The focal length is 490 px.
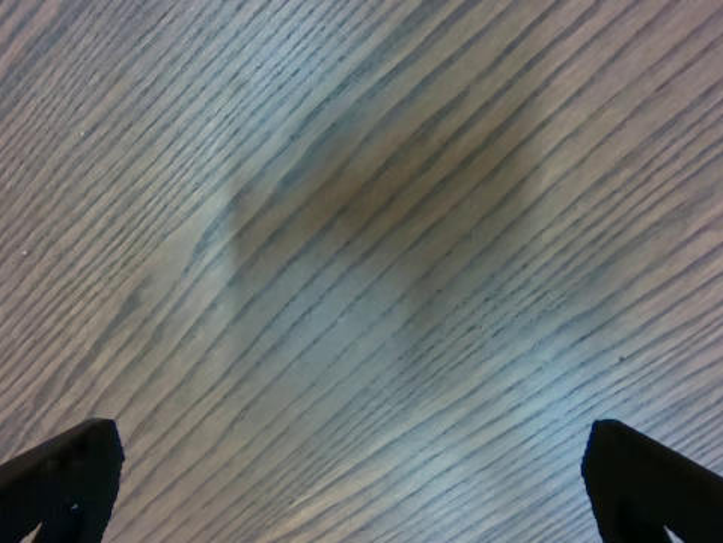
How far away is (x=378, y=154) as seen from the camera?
0.184 m

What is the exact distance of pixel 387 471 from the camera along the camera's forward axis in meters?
0.223

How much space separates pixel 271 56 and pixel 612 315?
0.547 ft

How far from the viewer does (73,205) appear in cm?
19.0

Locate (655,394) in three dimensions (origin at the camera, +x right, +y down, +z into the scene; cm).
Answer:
(12.5, 5.2, 21.1)

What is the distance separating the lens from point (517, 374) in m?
0.209

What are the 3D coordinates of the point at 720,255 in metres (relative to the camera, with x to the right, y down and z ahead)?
(0.140, -0.006, 0.194)

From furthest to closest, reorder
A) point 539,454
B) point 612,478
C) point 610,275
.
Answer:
point 539,454 → point 610,275 → point 612,478

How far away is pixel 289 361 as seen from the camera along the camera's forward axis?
208 mm

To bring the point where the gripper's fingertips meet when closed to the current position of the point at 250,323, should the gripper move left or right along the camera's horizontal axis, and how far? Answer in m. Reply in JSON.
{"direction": "left", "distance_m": 0.043}

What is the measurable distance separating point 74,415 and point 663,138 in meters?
0.269

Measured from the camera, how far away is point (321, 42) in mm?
173

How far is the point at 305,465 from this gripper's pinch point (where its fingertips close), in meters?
0.140

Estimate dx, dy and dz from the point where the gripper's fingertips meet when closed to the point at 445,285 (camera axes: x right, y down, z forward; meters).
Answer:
(0.037, -0.029, 0.103)

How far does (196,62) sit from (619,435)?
17.3 centimetres

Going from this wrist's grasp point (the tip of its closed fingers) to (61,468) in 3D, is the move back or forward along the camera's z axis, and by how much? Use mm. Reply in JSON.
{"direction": "back", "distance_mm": 19}

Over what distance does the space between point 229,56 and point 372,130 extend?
2.29 inches

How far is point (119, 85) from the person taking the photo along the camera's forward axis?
0.581 ft

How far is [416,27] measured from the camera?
0.562 feet

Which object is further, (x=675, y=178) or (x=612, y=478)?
(x=675, y=178)

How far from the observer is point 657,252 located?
194mm

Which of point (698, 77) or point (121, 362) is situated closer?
point (698, 77)

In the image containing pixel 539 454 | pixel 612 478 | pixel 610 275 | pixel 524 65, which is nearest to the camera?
pixel 612 478

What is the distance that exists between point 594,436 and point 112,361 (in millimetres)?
191

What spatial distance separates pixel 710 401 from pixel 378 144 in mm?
178

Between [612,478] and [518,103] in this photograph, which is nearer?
[612,478]

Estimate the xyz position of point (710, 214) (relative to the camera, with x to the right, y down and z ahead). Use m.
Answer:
(0.133, -0.022, 0.189)
